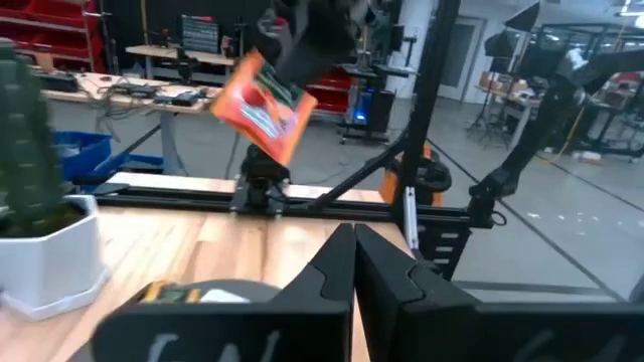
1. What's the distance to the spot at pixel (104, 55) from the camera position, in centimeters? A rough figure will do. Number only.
414
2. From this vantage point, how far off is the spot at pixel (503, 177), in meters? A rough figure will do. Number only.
0.84
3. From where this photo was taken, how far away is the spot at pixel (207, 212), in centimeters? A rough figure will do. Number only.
79
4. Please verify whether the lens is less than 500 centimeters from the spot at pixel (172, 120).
yes
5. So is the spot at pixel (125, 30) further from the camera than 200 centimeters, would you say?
yes
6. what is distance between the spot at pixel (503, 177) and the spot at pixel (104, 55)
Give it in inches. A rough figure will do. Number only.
194
